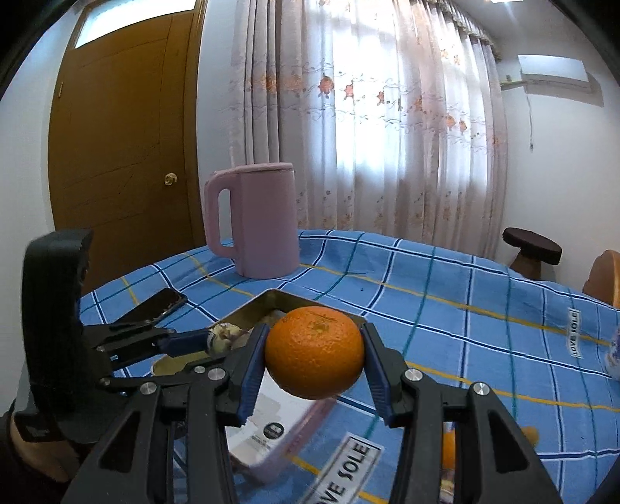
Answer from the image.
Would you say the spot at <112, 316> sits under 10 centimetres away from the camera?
nope

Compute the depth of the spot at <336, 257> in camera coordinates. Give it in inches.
It's about 19.2 inches away.

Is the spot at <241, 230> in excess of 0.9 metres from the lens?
nope

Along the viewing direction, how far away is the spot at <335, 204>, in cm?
Roughly 112.9 centimetres from the viewpoint.

